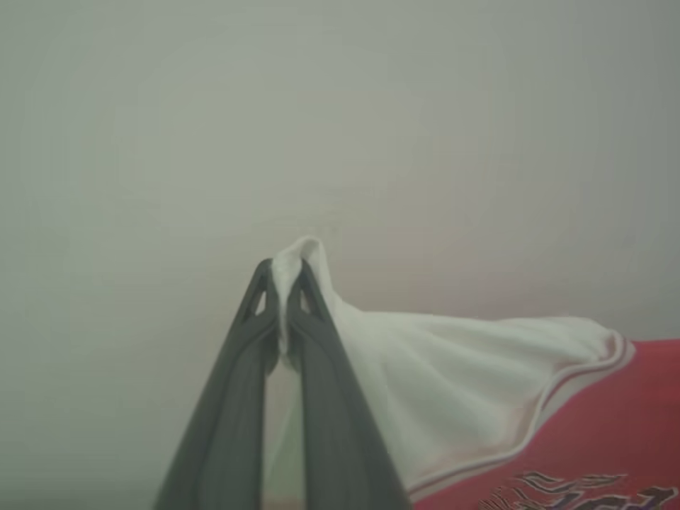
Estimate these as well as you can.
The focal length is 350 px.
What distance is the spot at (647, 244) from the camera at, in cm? 35.7 centimeters
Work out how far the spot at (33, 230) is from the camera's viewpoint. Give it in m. 0.263 meters
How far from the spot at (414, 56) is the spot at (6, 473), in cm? 63.2 centimeters
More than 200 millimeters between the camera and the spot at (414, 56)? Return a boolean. True
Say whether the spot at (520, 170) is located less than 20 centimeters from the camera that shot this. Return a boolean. False
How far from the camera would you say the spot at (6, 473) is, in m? 0.348 meters
